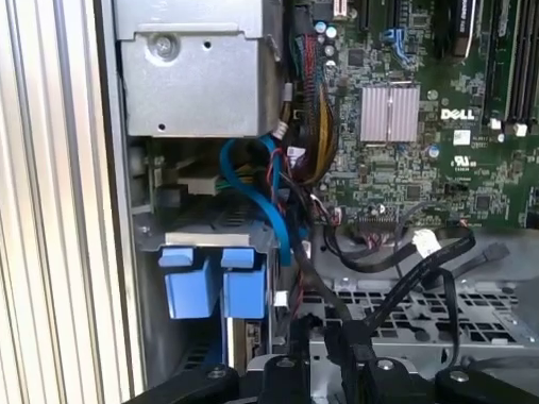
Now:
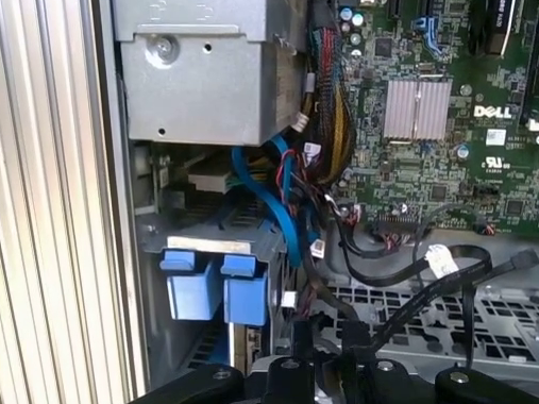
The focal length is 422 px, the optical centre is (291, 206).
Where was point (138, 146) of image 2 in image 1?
[134, 146]
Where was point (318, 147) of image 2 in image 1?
[301, 149]
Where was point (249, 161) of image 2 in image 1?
[233, 167]
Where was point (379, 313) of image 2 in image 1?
[365, 311]
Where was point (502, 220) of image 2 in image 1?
[472, 215]
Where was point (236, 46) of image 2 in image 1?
[235, 43]
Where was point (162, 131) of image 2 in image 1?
[161, 126]
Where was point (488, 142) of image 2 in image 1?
[455, 143]
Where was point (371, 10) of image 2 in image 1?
[343, 23]
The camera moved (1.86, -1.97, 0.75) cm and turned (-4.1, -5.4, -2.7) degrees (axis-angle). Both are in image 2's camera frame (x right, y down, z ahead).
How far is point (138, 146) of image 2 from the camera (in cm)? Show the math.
Match in image 1: (134, 146)
Lens distortion: small
With the camera's turn undone = (134, 146) rotated by (4.1, 5.4, 2.7) degrees = (180, 111)
Disparity in x = 180 - 138 = 42 px
Pixels from centre = 180 - 291 = -111 px
Depth = (focal length * move right - pixels from centre * move ahead) / disparity = (422 * 1.86 - (-111) * 0.75) / 42 = (784.92 - (-83.25)) / 42 = 868.17 / 42 = 20.7 cm
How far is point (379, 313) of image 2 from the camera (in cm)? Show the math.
Match in image 1: (365, 311)
Lens distortion: small
With the camera's turn undone = (365, 311) rotated by (4.1, 5.4, 2.7) degrees = (401, 286)
Disparity in y = 286 - 313 = -27 px
Pixels from centre = 286 - 206 = 80 px
Depth = (focal length * move down - pixels from centre * move ahead) / disparity = (422 * (-1.97) - 80 * 0.75) / (-27) = (-831.34 - 60) / (-27) = -891.34 / (-27) = 33.0 cm
